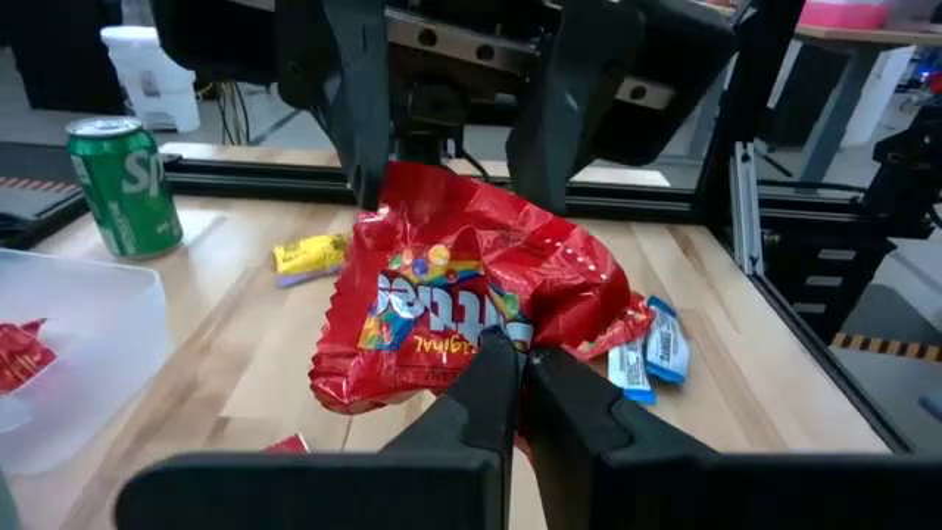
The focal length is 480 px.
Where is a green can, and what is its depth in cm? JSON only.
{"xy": [112, 147], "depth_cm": 39.8}
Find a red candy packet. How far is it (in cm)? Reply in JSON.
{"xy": [468, 262], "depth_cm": 10.6}
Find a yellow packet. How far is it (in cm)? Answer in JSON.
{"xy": [312, 255], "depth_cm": 45.4}
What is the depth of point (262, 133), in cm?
323.6
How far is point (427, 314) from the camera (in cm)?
10.8
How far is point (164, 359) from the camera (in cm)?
34.4
